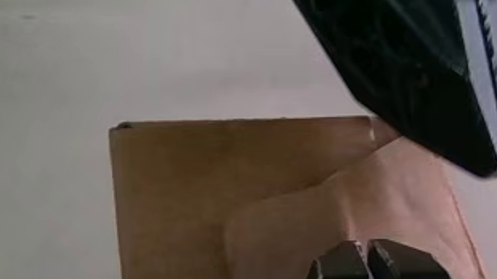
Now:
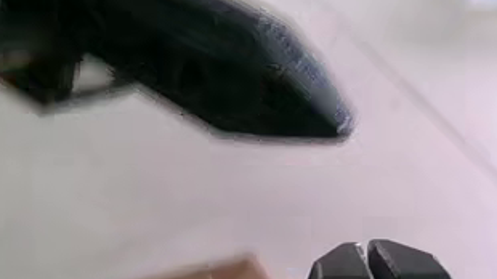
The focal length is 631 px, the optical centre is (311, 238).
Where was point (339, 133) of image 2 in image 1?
moved
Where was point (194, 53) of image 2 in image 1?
moved
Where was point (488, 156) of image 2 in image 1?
out of view
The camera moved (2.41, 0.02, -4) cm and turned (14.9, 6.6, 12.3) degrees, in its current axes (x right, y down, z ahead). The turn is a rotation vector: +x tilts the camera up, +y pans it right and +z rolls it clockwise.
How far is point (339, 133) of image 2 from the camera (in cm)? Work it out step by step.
Same point in image 1: it moved, so can't triangulate
Depth: about 14.8 cm
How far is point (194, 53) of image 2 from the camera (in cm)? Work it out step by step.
Same point in image 1: it moved, so can't triangulate
Depth: about 14.5 cm
